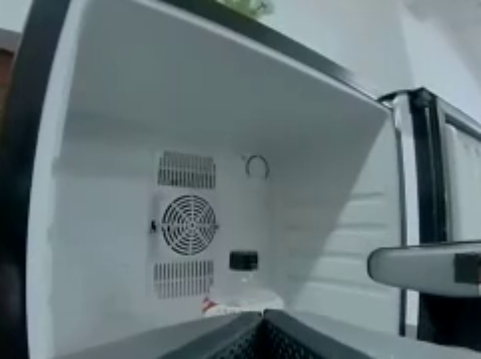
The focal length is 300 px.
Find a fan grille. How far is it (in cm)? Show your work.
Location: (188, 224)
Endpoints: (188, 196), (188, 254)
Size in pixels = 254 − 196 = 58 px
True size ≈ 8.0 cm
Distance from the camera = focal length × true size / size in pixels = 300 × 8.0 / 58 = 41.4 cm
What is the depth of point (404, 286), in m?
0.189
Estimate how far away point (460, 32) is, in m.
2.653
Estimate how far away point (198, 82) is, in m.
0.283
